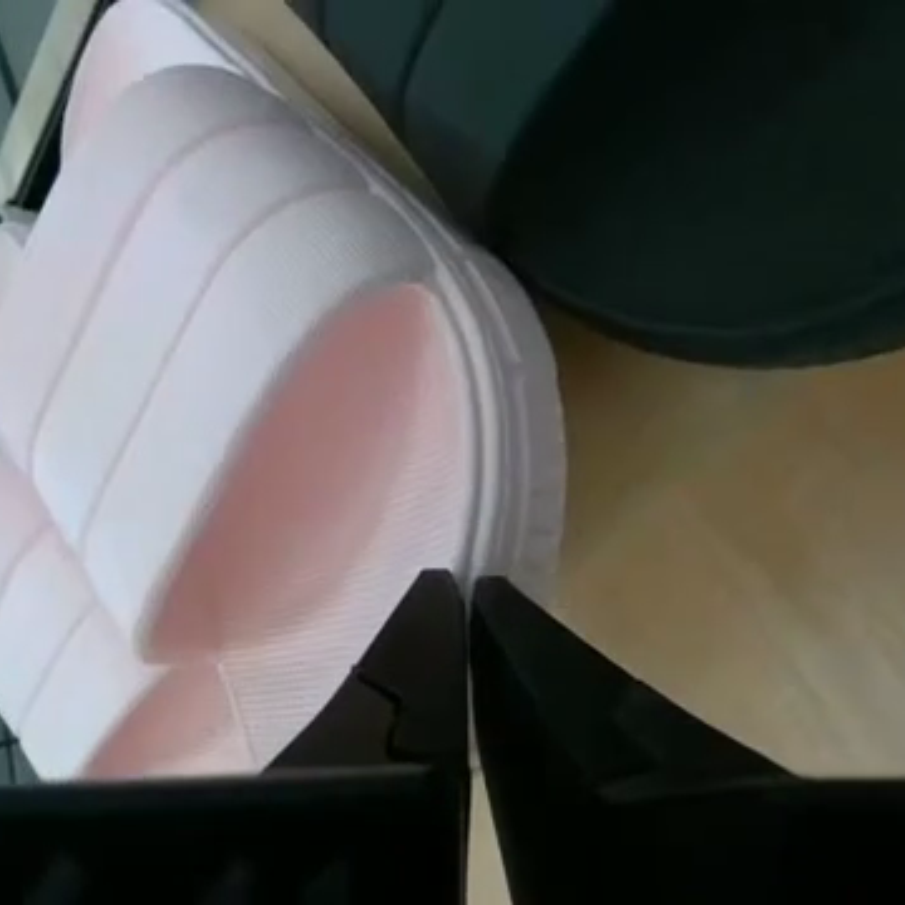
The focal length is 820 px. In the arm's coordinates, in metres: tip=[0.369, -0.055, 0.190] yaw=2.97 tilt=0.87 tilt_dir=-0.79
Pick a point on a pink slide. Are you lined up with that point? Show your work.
Pink slide: at (260, 355)
Where the gripper would land if it went straight down: (870, 570)
Offset right in the picture ~ -0.049 m
Offset up in the picture ~ 0.042 m
Picture right, in the arm's axes = (cos(yaw), sin(yaw)) = (cos(2.97), sin(2.97)) = (-0.985, 0.171)
Picture up, in the arm's axes = (-sin(yaw), cos(yaw)) = (-0.171, -0.985)
Move = offset right * picture right + offset up * picture up = -0.049 * (-0.985, 0.171) + 0.042 * (-0.171, -0.985) = (0.041, -0.050) m
New position = tip + move = (0.369, -0.055) + (0.041, -0.050) = (0.410, -0.105) m
Length of the move = sqrt(0.041**2 + (-0.050)**2) = 0.065 m
Lined up (within 0.02 m)? 0.065 >= 0.02, so no
